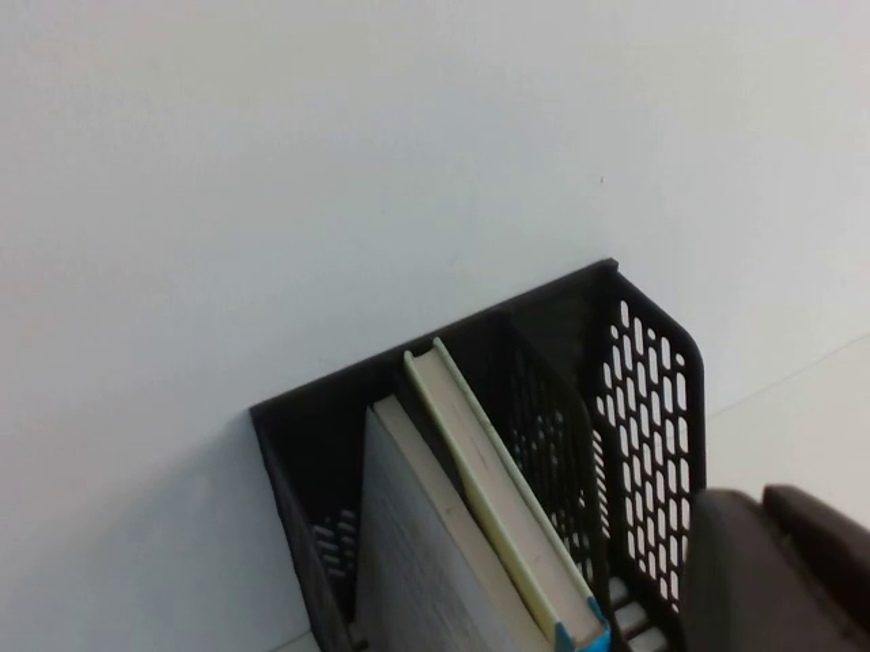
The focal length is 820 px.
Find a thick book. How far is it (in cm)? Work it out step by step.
Pixel: (495, 495)
Edges: (473, 513), (526, 483)
Apparent size = √((526 − 473)² + (513 − 483)²) = 61 px
Real size ≈ 3.2 cm
Depth = focal length × real size / apparent size = 820 × 3.2 / 61 = 43.0 cm
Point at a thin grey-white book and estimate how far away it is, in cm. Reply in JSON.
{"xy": [415, 549], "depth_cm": 47.4}
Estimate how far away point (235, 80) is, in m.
0.317
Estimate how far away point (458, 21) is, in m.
0.349
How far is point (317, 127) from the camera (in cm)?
34.8
